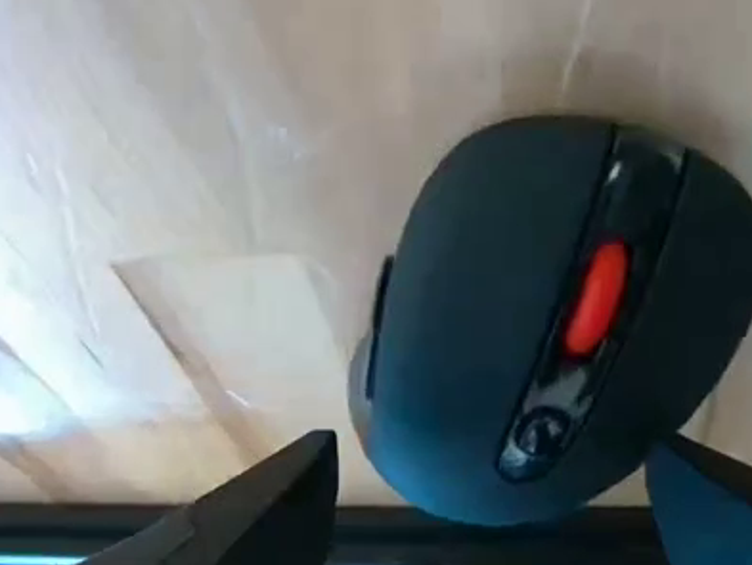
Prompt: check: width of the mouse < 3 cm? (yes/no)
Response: No.

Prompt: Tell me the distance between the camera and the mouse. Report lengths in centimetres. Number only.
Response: 8.8

